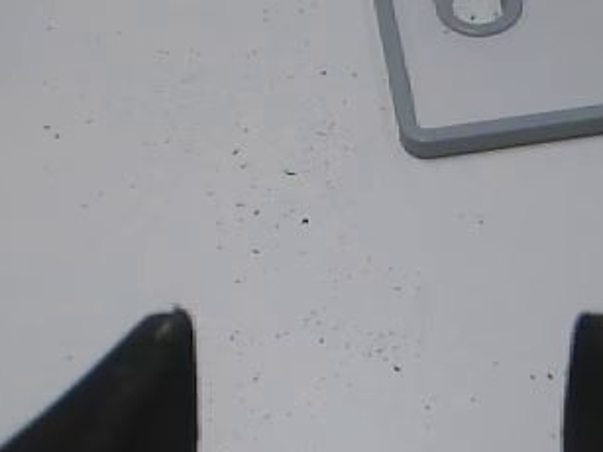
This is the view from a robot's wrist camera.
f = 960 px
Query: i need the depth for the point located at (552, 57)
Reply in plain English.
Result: The distance from the camera to the point located at (552, 57) is 416mm.
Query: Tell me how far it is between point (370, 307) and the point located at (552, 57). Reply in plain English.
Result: The 3D distance between point (370, 307) and the point located at (552, 57) comes to 143mm.
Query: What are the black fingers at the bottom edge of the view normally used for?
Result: Gripping and holding objects
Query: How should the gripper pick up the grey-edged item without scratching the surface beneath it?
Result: Grip its rim and lift, don't drag
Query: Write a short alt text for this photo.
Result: Dark specks scattered on a pale surface
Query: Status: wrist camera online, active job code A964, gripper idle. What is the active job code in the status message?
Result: A964
